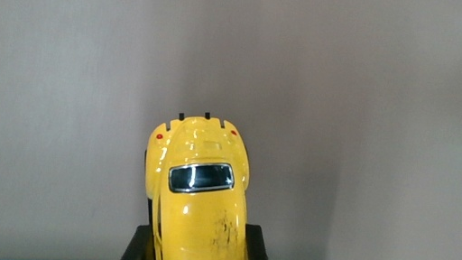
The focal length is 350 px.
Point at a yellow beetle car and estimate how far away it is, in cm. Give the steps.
Pixel: (196, 157)
Edge pixels: (152, 219), (245, 219)
Apparent span = 245 - 152 = 93 px
Physical span: about 3.9 cm
Distance = focal length * physical span / apparent span = 350 * 3.9 / 93 = 14.7 cm
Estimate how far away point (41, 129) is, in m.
0.288
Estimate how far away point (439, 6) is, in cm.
35.4
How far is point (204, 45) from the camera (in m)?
0.308
